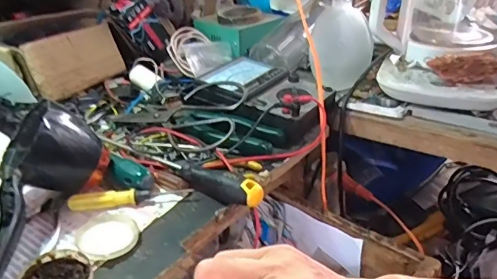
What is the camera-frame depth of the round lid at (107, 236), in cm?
41.5
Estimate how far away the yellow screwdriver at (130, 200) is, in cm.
45.7
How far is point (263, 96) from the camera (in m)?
0.582
